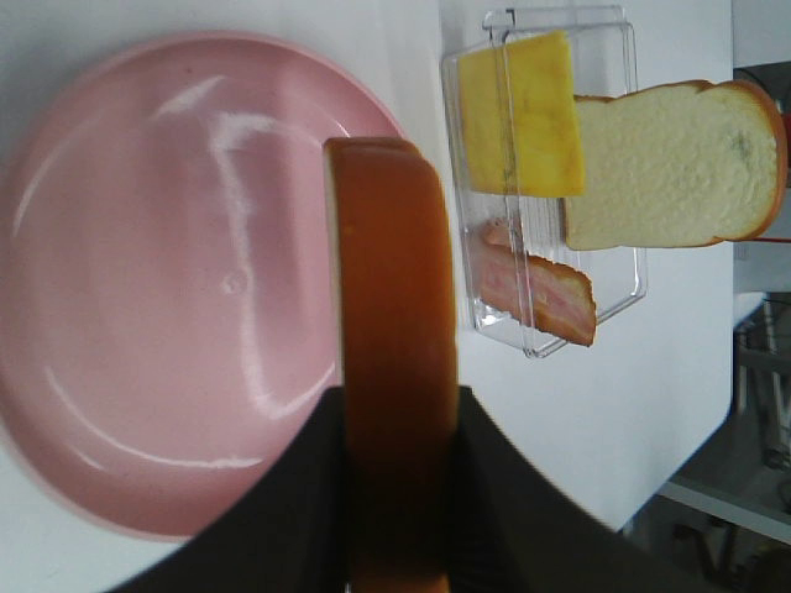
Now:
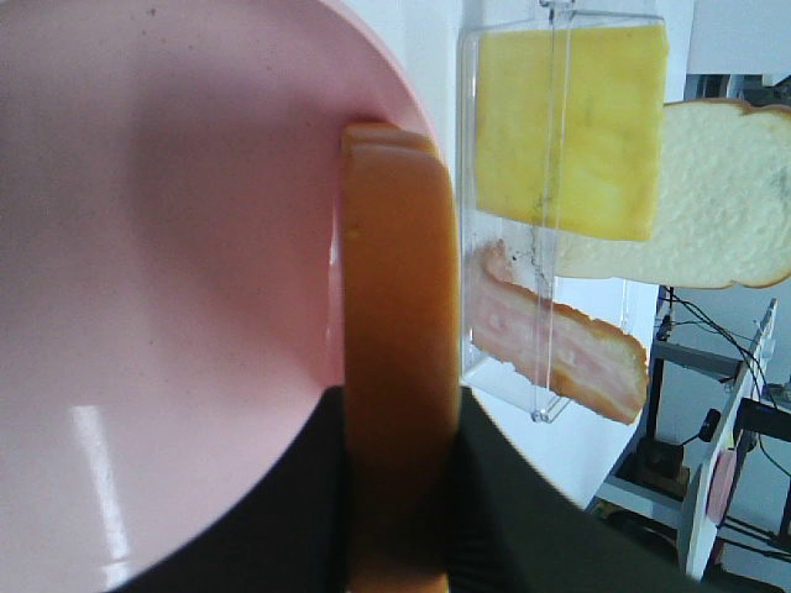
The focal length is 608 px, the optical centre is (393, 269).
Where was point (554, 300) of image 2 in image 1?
[528, 253]
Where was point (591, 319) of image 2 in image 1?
[554, 263]
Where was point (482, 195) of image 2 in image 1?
[472, 179]
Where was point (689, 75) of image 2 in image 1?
[736, 69]
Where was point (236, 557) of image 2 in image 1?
on the gripper
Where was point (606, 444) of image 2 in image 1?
[683, 427]
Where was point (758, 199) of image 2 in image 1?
[723, 162]
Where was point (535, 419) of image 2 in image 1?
[528, 355]
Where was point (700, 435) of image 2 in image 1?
out of view
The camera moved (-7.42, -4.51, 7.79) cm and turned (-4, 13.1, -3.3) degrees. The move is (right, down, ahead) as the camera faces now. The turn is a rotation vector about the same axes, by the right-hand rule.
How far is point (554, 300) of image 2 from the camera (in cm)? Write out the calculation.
Match in image 1: (528, 253)
Lens distortion: small
Corrected for the turn = (528, 253) rotated by (4, -13.1, 3.3) degrees = (389, 215)
Shift in x = 389 - 554 = -165 px
Pixels from centre = 389 - 393 = -4 px
Depth = (focal length * move right - pixels from centre * move ahead) / shift = (608 * (-7.42) - (-4) * 7.79) / (-165) = (-4511.36 - (-31.16)) / (-165) = -4480.2 / (-165) = 27.2 cm
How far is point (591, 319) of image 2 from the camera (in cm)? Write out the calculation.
Match in image 1: (554, 263)
Lens distortion: small
Corrected for the turn = (554, 263) rotated by (4, -13.1, 3.3) degrees = (413, 226)
Shift in x = 413 - 591 = -178 px
Pixels from centre = 413 - 393 = 20 px
Depth = (focal length * move right - pixels from centre * move ahead) / shift = (608 * (-7.42) - 20 * 7.79) / (-178) = (-4511.36 - 155.8) / (-178) = -4667.16 / (-178) = 26.2 cm
